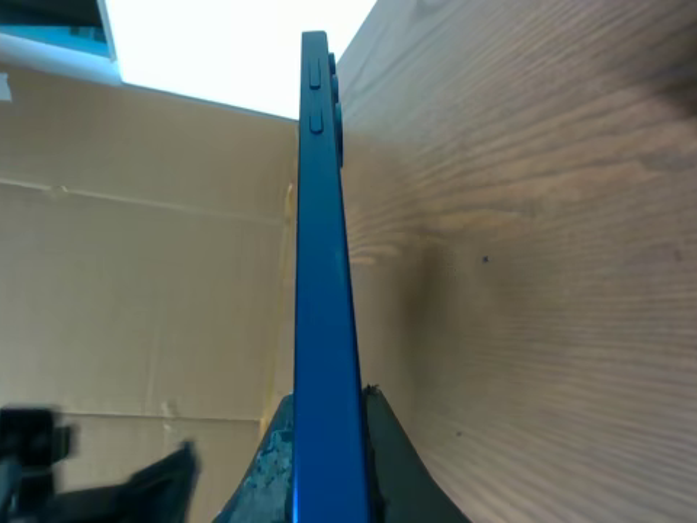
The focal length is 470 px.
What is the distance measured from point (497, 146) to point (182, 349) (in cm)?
67.4

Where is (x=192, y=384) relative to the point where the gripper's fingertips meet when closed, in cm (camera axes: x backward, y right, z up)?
(-73.0, -27.4, -18.5)

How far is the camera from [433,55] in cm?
44.1

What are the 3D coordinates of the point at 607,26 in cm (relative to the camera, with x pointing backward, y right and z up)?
(-25.3, 13.5, 12.3)

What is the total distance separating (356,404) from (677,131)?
213 mm

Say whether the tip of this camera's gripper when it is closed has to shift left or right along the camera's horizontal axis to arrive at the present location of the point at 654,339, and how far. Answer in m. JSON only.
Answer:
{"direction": "right", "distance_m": 0.136}

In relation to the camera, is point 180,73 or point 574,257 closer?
point 574,257

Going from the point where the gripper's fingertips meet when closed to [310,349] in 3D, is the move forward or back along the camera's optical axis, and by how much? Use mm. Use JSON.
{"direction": "back", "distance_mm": 17}

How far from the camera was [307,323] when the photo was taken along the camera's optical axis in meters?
0.08

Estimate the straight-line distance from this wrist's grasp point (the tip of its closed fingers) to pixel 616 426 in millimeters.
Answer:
180

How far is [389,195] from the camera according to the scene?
1.623 feet

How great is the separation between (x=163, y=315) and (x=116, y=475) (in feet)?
0.91

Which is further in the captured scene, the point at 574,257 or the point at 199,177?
the point at 199,177

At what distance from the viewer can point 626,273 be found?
224mm

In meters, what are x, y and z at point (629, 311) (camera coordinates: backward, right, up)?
(-0.220, 0.126, -0.023)

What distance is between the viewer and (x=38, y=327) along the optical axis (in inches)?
28.73

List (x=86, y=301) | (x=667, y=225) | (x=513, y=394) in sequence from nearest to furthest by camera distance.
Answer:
(x=667, y=225) → (x=513, y=394) → (x=86, y=301)

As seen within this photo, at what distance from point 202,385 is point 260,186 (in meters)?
0.39

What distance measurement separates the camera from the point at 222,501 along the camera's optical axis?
0.83m

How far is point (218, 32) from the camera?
704mm

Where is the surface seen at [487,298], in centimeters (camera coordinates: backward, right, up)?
(-31.9, 9.1, -2.4)

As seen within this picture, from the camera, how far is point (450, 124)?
394 millimetres

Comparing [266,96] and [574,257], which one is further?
[266,96]

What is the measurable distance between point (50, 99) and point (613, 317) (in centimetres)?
88.0

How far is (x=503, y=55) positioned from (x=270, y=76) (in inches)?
22.16

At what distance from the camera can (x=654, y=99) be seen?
223mm

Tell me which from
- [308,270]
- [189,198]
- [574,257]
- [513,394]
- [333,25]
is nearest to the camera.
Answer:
[308,270]
